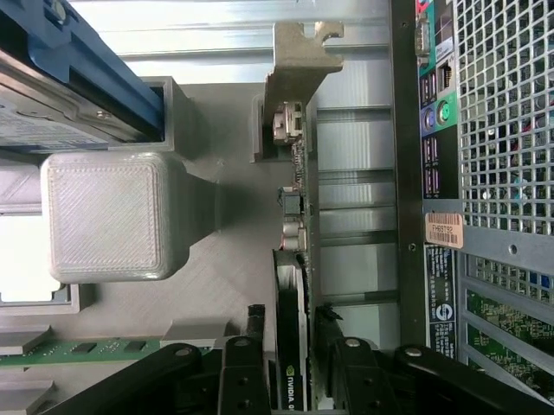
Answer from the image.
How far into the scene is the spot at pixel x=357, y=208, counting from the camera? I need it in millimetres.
221 mm.

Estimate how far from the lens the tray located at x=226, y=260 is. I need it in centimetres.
21.4 cm.

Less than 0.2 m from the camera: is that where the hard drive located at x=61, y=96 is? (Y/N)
Y.

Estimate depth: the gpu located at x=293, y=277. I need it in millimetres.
137 mm.

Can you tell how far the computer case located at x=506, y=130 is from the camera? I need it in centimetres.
13.2 cm.

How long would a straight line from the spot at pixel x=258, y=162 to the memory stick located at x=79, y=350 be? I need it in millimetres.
152 mm.

